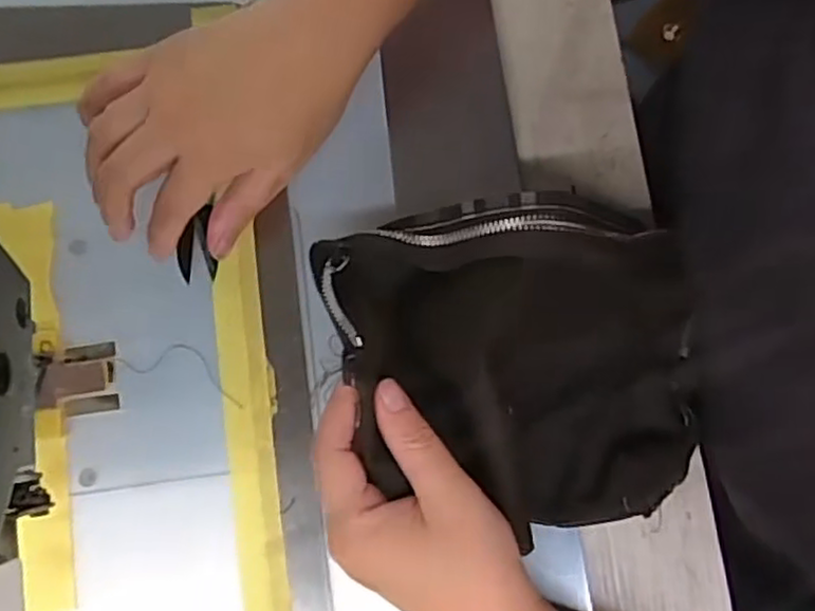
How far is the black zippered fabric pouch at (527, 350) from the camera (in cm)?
33.6
